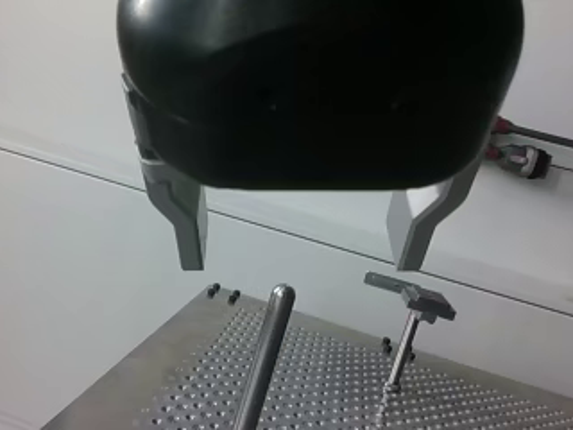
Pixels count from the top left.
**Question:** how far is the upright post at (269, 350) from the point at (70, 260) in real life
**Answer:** 112.9cm

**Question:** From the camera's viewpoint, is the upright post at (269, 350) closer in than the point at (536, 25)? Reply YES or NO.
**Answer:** YES

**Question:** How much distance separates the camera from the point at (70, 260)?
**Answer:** 126.9cm

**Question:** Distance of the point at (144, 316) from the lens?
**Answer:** 126.3cm

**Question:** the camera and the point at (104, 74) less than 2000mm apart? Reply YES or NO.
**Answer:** YES

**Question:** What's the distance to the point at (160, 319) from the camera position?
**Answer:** 125.8cm

